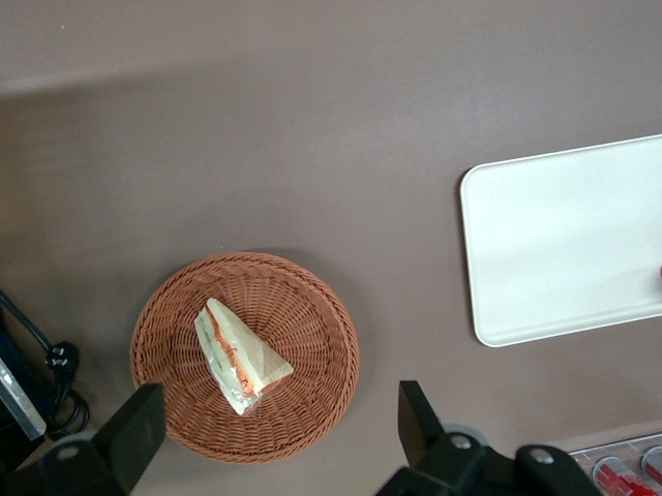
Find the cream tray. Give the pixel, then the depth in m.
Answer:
[559, 248], 0.574 m

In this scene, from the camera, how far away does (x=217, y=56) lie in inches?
19.92

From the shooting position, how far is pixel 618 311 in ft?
1.957

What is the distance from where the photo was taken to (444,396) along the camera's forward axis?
606 mm

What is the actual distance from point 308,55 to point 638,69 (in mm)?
446

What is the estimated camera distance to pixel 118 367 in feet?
1.854

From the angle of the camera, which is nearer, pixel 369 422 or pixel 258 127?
pixel 258 127

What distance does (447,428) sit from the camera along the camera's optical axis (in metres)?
0.616

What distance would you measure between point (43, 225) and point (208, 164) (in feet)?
0.762

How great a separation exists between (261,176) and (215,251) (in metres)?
0.120

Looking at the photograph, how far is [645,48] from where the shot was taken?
53.7 centimetres

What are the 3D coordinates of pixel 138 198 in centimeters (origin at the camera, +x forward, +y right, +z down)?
(52.9, -25.9, -7.2)

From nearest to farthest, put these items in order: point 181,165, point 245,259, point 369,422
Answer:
point 245,259 → point 181,165 → point 369,422

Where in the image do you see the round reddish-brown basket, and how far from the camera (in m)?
(166, 311), 0.519 m

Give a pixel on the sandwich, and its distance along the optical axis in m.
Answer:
[240, 358], 0.469 m

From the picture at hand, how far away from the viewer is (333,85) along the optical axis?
0.520m

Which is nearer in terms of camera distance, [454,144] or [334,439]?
[454,144]

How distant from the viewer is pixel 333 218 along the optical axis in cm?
54.9

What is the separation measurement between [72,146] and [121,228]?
11.9cm

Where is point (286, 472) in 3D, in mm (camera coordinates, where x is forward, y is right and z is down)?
(612, -74, 337)
